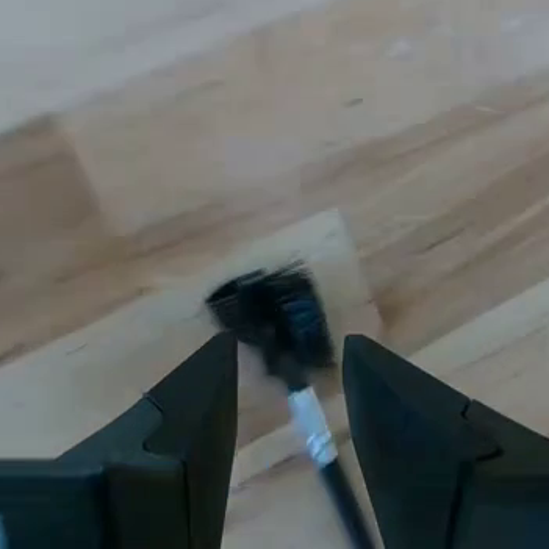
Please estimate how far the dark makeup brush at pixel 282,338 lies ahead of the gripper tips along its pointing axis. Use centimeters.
roughly 1.0cm

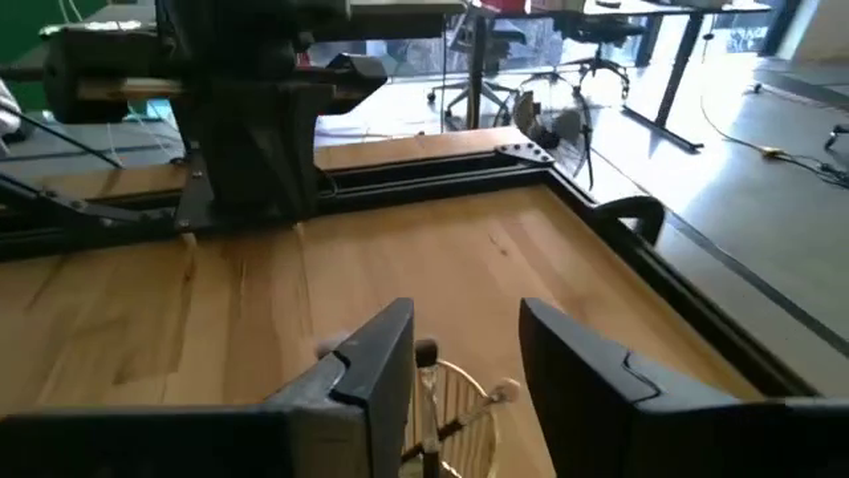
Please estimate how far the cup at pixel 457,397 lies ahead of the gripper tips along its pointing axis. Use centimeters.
roughly 14.7cm

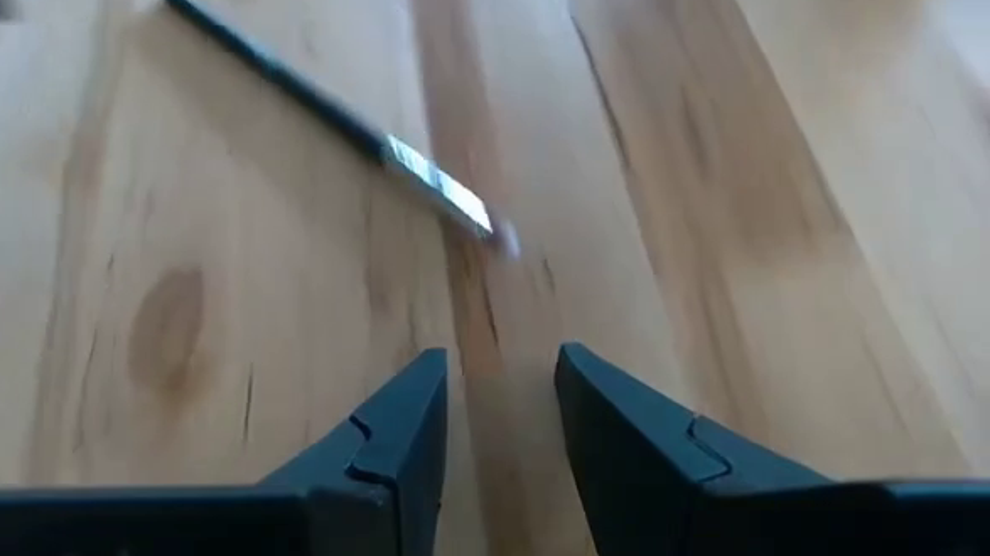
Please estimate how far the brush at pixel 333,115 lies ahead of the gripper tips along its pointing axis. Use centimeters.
roughly 3.9cm

